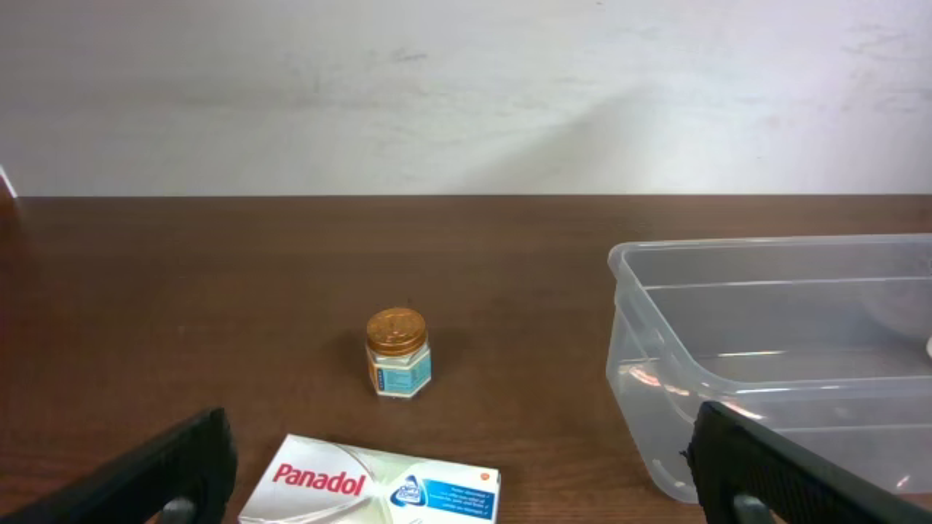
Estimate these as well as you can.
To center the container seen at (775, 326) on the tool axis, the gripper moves 9.1 inches to the right and 4.9 inches down.
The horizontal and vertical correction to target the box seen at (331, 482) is 2.7 inches to the left and 5.2 inches down.
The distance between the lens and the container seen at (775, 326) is 13.9 inches.
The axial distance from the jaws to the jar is 7.4 inches.
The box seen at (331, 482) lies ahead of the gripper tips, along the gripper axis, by 3.7 inches.
